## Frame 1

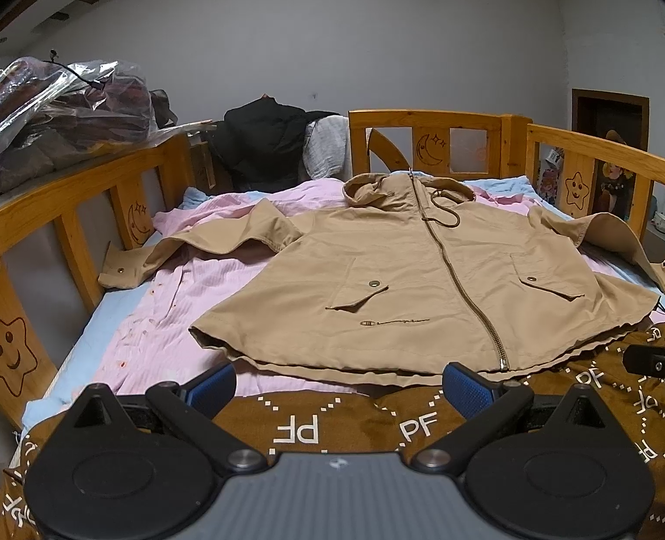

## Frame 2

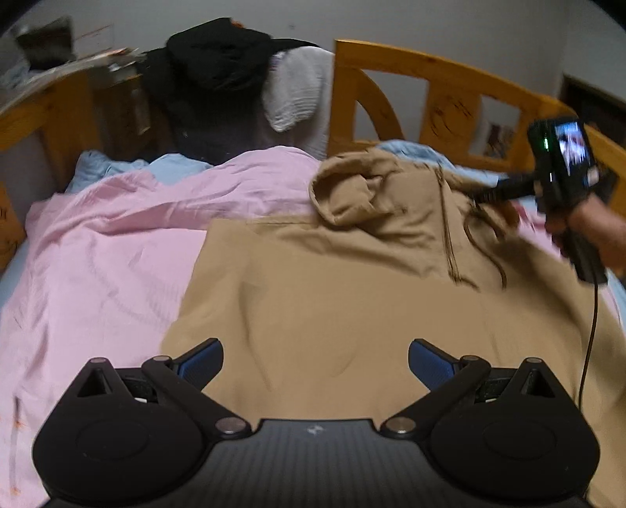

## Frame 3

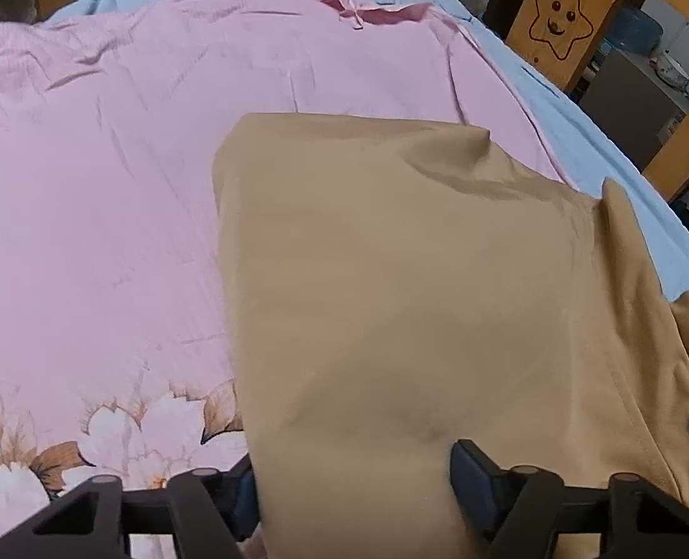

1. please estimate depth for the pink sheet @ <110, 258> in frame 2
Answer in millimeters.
I'd say 257 millimeters.
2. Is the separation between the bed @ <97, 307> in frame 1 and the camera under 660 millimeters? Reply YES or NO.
YES.
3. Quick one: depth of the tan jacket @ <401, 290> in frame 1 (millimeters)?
About 422 millimeters from the camera.
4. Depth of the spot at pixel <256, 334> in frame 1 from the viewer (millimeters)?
Looks like 315 millimeters.
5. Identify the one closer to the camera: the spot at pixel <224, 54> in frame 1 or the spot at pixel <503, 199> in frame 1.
The spot at pixel <503, 199> in frame 1 is nearer the lens.
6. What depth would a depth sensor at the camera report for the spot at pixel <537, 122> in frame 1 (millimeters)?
Depth: 2312 millimeters.
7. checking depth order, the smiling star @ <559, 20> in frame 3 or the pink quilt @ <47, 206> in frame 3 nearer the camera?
That would be the pink quilt.
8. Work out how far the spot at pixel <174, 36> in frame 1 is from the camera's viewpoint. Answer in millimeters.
1778 millimeters.
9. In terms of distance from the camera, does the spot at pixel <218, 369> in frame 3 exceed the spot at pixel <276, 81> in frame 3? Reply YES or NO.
NO.
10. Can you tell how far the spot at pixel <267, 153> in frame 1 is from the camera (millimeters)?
Depth: 1056 millimeters.
